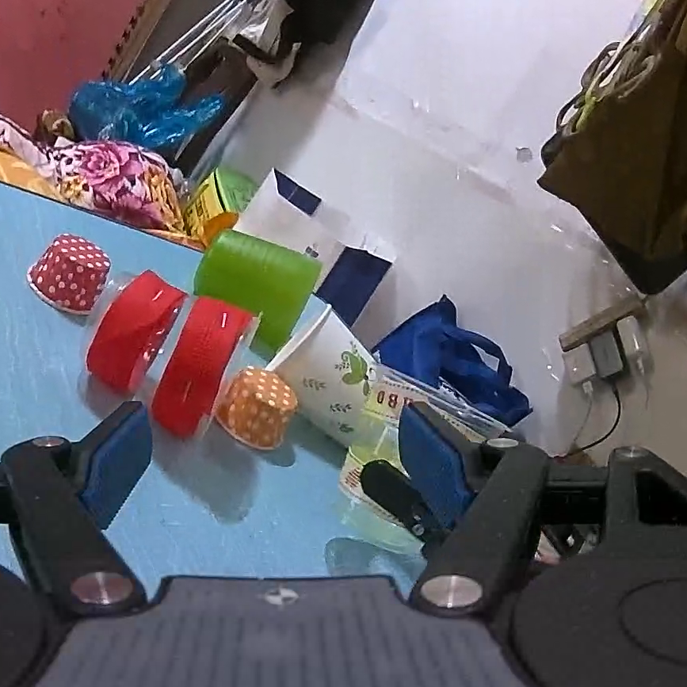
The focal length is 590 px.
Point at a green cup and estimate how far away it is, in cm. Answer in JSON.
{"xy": [259, 276], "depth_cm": 40.9}
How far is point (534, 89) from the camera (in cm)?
91.1
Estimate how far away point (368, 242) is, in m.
1.111
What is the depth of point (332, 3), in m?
1.301
